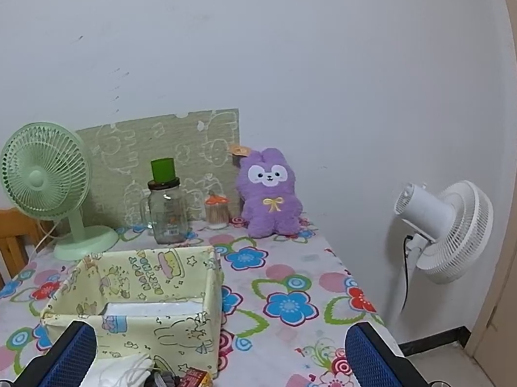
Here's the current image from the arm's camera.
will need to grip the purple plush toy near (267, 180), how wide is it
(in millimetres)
116mm.
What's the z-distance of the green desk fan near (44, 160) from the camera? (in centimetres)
49.9cm.
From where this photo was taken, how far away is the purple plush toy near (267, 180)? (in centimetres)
65.3cm.
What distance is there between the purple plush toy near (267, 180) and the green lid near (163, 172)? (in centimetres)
22.5cm.
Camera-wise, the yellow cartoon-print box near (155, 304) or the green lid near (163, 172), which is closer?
The yellow cartoon-print box.
